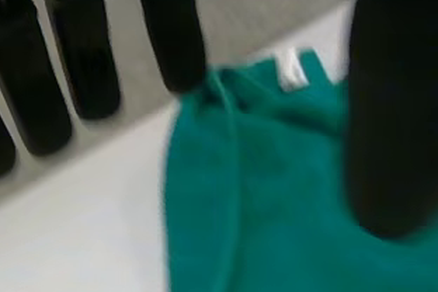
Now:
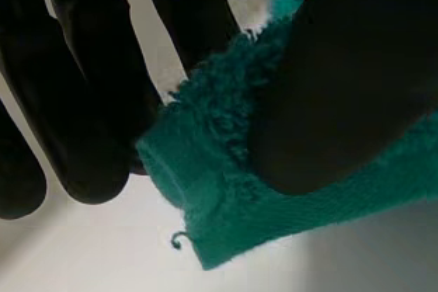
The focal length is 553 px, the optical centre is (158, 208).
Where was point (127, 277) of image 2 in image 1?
out of view
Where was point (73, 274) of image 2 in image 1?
out of view
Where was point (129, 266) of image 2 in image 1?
out of view
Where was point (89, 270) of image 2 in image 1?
out of view
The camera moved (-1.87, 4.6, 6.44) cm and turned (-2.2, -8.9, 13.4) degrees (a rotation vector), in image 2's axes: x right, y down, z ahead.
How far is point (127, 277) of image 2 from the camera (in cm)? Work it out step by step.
Match in image 1: out of view, so can't triangulate
Depth ~ 41.8 cm
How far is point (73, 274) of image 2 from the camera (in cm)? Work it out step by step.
Match in image 1: out of view, so can't triangulate
Depth ~ 50.5 cm
